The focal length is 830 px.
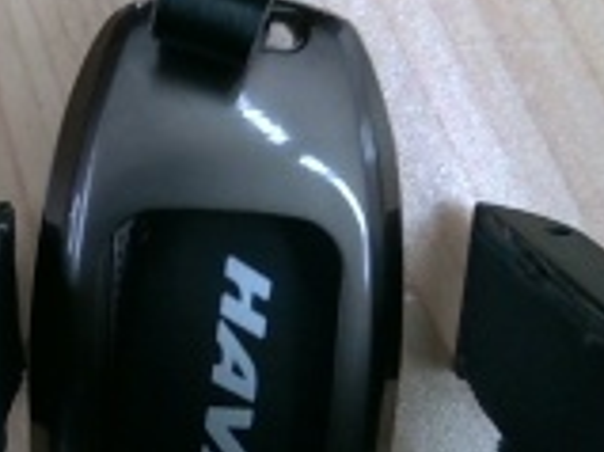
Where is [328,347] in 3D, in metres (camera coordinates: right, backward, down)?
(0.002, -0.085, 0.012)

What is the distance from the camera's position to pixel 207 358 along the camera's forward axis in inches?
3.38

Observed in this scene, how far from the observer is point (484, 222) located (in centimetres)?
9.0

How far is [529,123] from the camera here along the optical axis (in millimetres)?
113

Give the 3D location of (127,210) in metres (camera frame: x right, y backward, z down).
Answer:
(-0.016, -0.076, -0.001)

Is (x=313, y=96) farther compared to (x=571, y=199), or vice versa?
(x=571, y=199)

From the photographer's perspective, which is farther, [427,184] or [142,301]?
[427,184]

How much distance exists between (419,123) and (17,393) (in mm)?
61

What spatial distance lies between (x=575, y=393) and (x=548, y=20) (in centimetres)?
5.6

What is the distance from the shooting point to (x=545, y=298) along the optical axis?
0.080 metres

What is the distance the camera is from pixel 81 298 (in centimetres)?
7.6

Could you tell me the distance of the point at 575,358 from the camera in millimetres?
76

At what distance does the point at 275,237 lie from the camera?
3.23 inches

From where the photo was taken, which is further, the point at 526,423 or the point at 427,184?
the point at 427,184

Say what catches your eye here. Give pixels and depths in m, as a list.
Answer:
- key fob (222, 332): 0.084 m

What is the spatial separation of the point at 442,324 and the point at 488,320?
0.87 inches

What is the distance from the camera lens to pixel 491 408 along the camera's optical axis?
0.090 metres

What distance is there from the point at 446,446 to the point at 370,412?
0.032 metres
